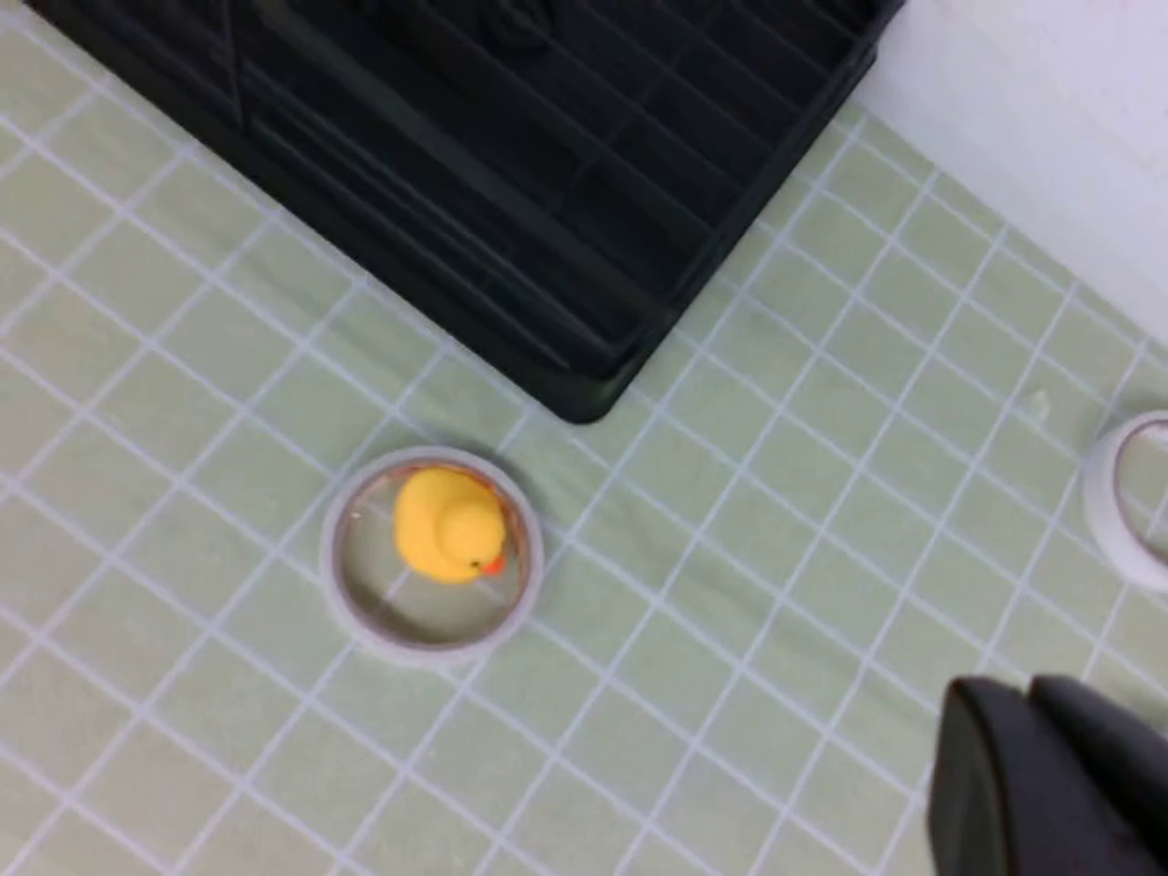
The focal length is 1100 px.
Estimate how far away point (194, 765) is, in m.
0.426
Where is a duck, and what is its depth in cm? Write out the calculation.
Position in the image: (448, 515)
Edge pixels: (449, 469), (449, 583)
Apparent span = 583 - 469 = 114 px
True span ≈ 4.7 cm
Depth = focal length × true span / apparent span = 1100 × 4.7 / 114 = 45.4 cm
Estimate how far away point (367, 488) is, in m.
0.459
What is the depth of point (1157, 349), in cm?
60.4
